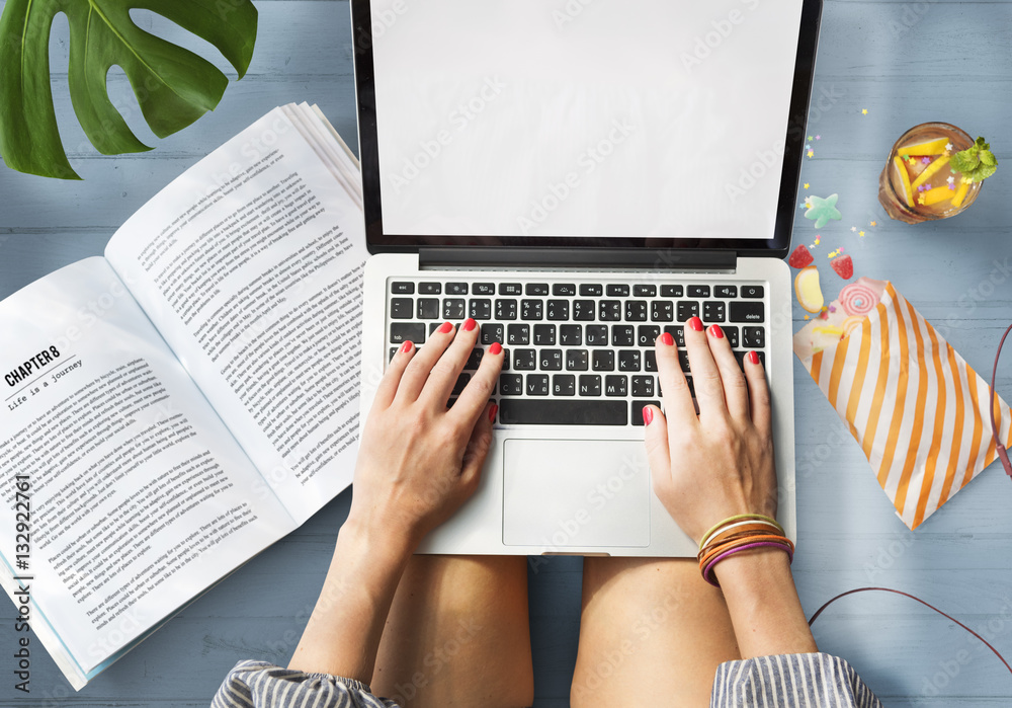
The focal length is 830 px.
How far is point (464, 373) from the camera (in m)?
0.594
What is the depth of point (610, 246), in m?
0.595
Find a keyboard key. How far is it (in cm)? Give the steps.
Pixel: (563, 412)
Endpoints: (499, 411), (627, 413)
Size in pixels = √((627 - 499)² + (413 - 411)²) = 128 px
True size ≈ 9.0 cm
Distance from the camera = focal length × true size / size in pixels = 830 × 9.0 / 128 = 58.4 cm
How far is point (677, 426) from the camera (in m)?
0.579
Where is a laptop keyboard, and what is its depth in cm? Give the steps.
Pixel: (575, 338)
Endpoints: (390, 335), (766, 338)
Size in pixels = √((766 - 390)² + (338 - 335)²) = 376 px
True size ≈ 26.8 cm
Distance from the camera = focal length × true size / size in pixels = 830 × 26.8 / 376 = 59.2 cm
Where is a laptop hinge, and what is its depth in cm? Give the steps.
Pixel: (576, 258)
Endpoints: (418, 255), (737, 258)
Size in pixels = √((737 - 418)² + (258 - 255)²) = 319 px
True size ≈ 22.9 cm
Distance from the camera = focal length × true size / size in pixels = 830 × 22.9 / 319 = 59.6 cm
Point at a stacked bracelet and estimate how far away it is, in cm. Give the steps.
Pixel: (740, 541)
Endpoints: (697, 556), (782, 527)
Size in pixels = √((782 - 697)² + (556 - 527)²) = 90 px
True size ≈ 6.1 cm
Distance from the camera = focal length × true size / size in pixels = 830 × 6.1 / 90 = 56.3 cm
